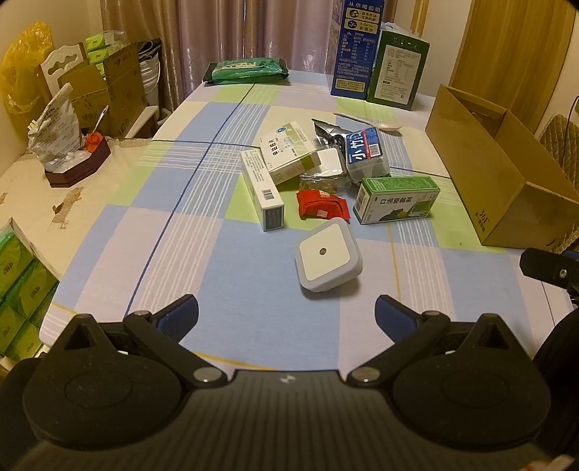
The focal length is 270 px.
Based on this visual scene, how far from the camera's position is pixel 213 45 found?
1.311 metres

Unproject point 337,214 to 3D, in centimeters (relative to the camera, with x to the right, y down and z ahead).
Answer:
(6.6, -2.3, 34.9)

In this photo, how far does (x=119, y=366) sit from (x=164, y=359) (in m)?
0.014

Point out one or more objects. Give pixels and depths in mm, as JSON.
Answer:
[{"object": "blue label", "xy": [366, 154], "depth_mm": 340}, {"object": "square white plug-in night light", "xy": [328, 256], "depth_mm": 263}, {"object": "red foil sachet", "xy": [322, 205], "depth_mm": 343}, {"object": "green-and-white carton", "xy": [396, 199], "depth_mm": 327}, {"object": "long white medicine box", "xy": [261, 188], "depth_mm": 325}]

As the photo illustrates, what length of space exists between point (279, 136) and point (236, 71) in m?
0.350

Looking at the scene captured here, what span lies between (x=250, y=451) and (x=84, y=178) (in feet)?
3.537

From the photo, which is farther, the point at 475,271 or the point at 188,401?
the point at 475,271

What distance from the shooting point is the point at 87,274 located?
267mm

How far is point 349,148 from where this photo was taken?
365 mm

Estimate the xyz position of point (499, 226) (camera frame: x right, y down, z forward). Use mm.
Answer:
(311, -7, 306)

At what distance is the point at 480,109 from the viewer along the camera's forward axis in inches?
18.32

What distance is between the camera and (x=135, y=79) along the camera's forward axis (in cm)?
104.7

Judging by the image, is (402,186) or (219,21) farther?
(219,21)

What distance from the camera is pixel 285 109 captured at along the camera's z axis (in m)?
0.550

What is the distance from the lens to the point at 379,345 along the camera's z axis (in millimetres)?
247

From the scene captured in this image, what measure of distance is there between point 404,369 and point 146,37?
1.972 metres

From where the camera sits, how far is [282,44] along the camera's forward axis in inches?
51.23

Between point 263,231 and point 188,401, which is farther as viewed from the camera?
point 263,231
